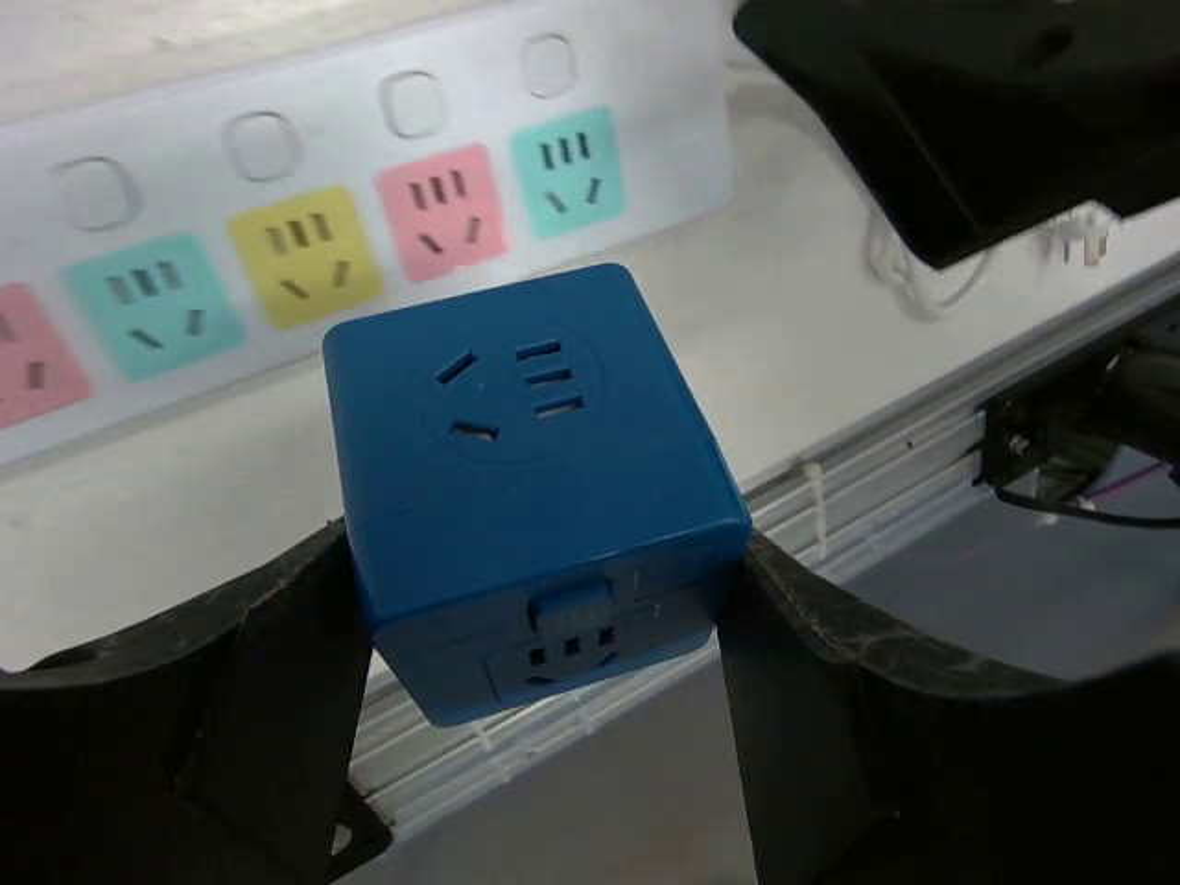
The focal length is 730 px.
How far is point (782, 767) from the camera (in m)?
0.094
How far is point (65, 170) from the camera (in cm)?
17.2
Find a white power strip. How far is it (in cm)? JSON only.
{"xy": [194, 225], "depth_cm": 18.9}
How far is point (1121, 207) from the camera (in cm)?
12.1
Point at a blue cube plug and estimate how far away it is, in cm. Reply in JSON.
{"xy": [546, 517], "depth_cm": 10.7}
